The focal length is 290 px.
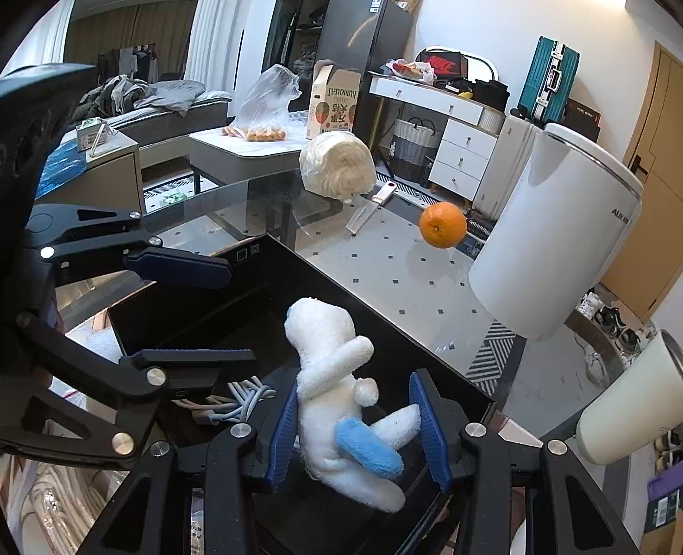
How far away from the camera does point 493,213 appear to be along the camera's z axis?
1.632 meters

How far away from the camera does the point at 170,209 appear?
350 mm

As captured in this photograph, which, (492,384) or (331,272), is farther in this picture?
(331,272)

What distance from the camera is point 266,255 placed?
192 mm

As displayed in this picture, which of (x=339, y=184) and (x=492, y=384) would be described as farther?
(x=339, y=184)

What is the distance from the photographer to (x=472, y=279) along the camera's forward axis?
1.084 ft

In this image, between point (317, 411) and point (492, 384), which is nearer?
point (317, 411)

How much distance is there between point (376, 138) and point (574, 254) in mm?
2333

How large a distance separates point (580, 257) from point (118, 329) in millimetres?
373

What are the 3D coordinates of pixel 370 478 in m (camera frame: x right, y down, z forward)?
(0.010, 0.072, 0.084)

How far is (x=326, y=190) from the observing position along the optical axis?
422 mm

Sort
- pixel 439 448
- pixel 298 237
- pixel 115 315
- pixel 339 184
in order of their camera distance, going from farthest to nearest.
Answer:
pixel 339 184, pixel 298 237, pixel 115 315, pixel 439 448

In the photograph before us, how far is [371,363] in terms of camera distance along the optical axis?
0.165 metres

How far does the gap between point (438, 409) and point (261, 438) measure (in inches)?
2.34

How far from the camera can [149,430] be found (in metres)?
0.068

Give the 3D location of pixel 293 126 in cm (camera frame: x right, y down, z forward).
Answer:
(-21.7, -66.5, 111.3)

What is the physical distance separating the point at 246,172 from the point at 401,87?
142.6 centimetres

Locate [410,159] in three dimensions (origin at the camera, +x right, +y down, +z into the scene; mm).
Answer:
(492, -877, 1927)

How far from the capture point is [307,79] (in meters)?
2.119

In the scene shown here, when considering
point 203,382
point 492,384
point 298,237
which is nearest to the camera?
point 203,382

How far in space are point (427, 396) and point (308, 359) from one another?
0.054 meters

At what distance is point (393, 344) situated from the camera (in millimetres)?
146

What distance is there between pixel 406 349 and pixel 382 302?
0.134m
